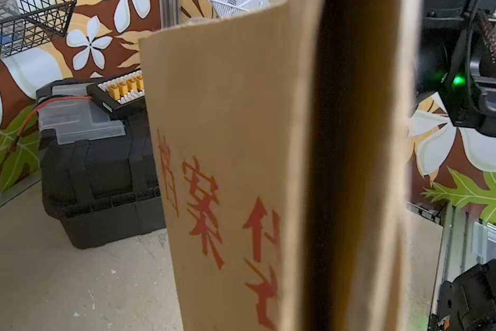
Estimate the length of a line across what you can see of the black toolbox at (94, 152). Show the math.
True span ≈ 20.1 cm
Edge pixels: (86, 101), (108, 242)
Span in the image = √((108 − 86)² + (242 − 101)²) = 143 px
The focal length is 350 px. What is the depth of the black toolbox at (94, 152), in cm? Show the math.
Distance from the camera = focal length × true span / span in the image = 350 × 20.1 / 143 = 49.2 cm
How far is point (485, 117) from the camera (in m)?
0.24
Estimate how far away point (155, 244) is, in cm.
58.9
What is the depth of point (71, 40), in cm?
63.5
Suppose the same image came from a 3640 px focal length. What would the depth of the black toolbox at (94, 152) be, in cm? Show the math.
Distance from the camera = focal length × true span / span in the image = 3640 × 20.1 / 143 = 511.6 cm
